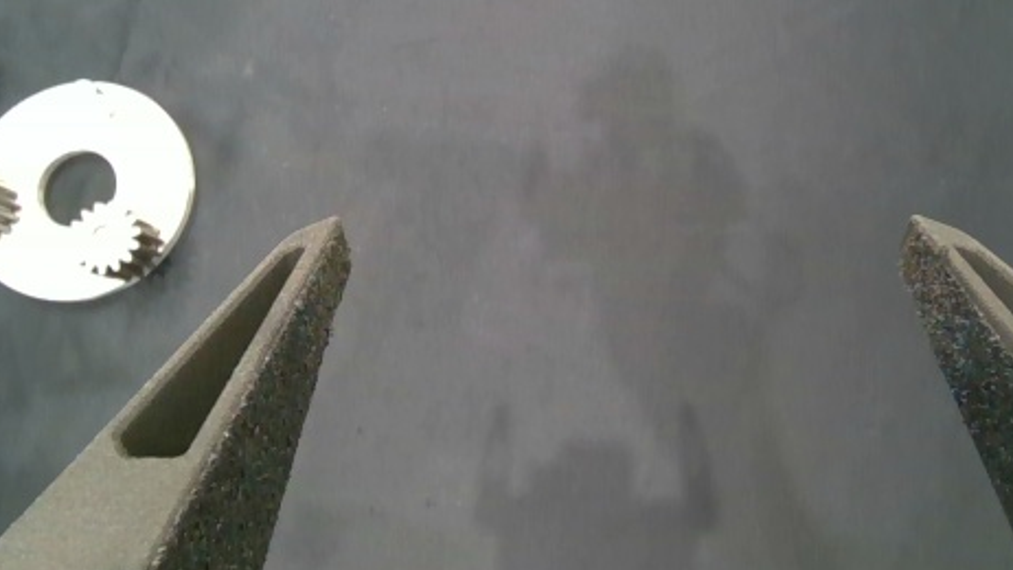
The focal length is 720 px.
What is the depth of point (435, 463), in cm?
40.6
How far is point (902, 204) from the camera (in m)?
0.431
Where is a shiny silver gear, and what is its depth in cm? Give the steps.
Location: (121, 242)
Edges: (79, 220), (149, 269)
Apparent size = √((149 − 79)² + (269 − 220)²) = 85 px
Real size ≈ 5.2 cm
Depth = focal length × real size ÷ apparent size = 720 × 5.2 ÷ 85 = 44.0 cm
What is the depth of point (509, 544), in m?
0.398
